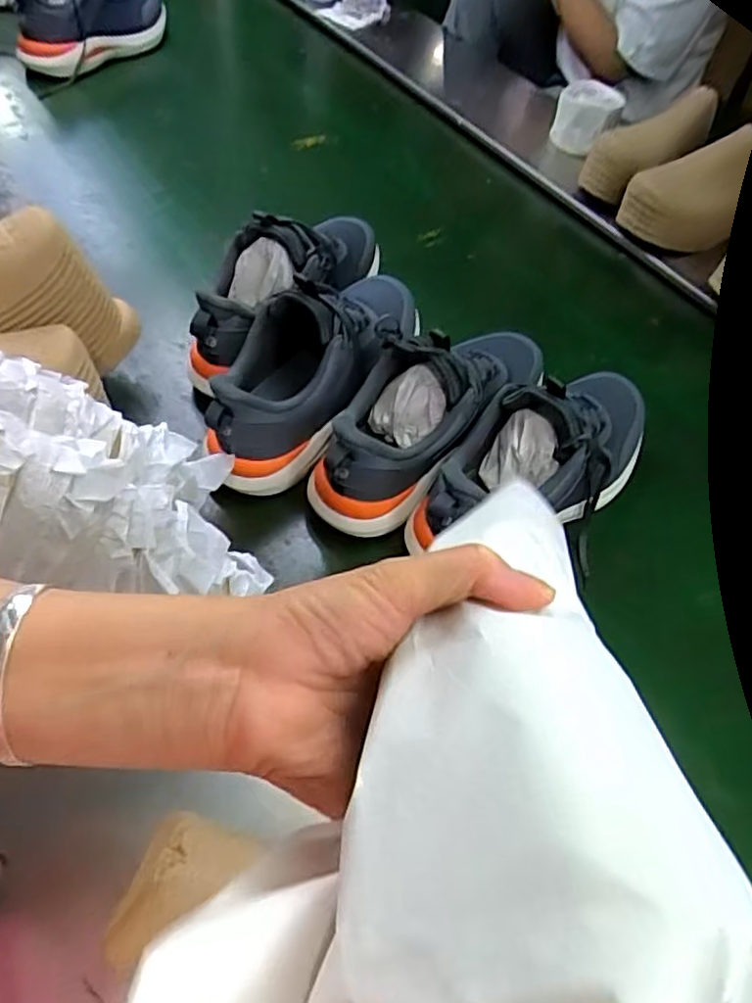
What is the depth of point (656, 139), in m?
0.994
